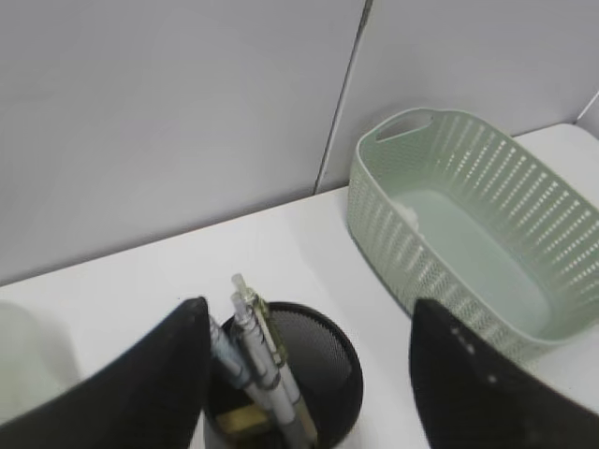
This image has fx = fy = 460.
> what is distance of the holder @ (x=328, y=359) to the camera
10.6in
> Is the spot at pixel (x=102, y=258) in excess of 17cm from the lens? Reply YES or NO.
YES
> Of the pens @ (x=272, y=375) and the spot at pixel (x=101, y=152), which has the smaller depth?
the pens @ (x=272, y=375)
